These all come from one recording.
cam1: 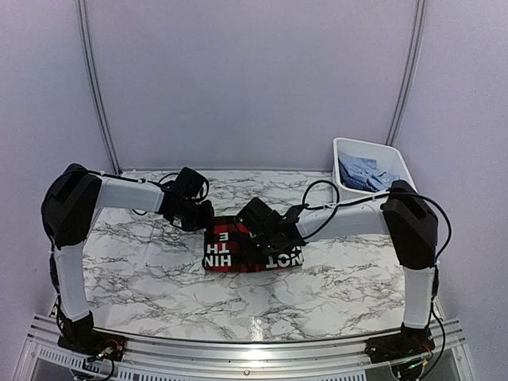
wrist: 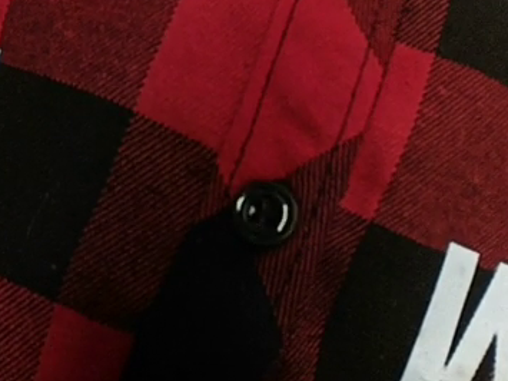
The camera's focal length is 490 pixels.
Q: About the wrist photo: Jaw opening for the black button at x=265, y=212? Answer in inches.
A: 0.4 inches
